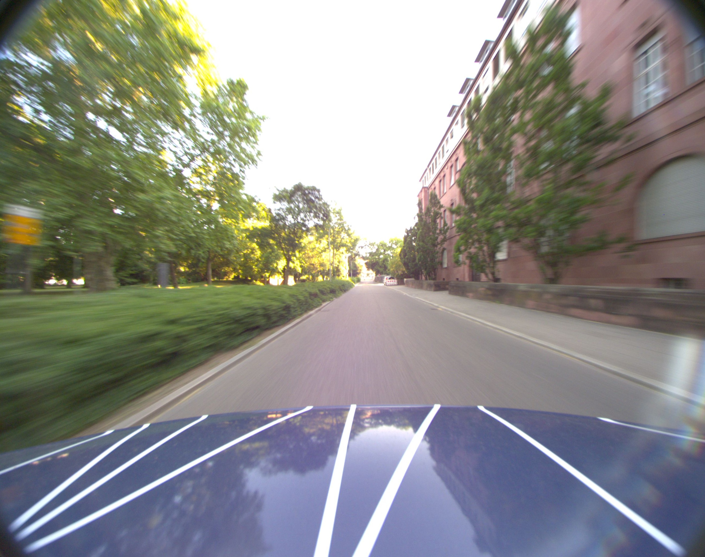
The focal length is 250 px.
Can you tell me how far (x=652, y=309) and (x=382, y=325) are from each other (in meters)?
6.75

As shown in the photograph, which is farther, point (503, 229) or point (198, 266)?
point (198, 266)

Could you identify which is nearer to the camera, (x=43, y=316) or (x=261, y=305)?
(x=43, y=316)

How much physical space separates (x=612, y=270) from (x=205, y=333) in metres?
13.7

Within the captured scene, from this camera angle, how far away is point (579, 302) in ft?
24.9

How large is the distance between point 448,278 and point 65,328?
1154 inches

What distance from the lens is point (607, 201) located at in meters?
8.67

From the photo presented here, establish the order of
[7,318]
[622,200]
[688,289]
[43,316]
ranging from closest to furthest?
[7,318] < [43,316] < [688,289] < [622,200]

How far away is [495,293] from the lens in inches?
493

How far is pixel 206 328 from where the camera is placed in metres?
4.87

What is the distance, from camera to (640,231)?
28.7 ft

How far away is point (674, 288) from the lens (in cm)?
800

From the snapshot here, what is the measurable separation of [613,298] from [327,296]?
15.1 meters

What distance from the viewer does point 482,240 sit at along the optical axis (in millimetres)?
17389

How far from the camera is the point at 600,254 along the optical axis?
9.97m

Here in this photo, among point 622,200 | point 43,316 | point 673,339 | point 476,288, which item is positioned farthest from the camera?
point 476,288

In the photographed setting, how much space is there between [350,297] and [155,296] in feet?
53.9

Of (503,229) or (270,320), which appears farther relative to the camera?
(503,229)

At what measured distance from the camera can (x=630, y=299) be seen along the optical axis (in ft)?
20.3

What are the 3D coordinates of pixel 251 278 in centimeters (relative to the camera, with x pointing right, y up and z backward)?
(-2370, 60, -5720)

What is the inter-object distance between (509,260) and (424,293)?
8.40m

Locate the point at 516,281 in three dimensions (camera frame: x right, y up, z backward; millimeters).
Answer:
(10265, -37, -15620)

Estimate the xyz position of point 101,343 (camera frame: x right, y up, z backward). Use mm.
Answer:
(-3209, -795, -3146)
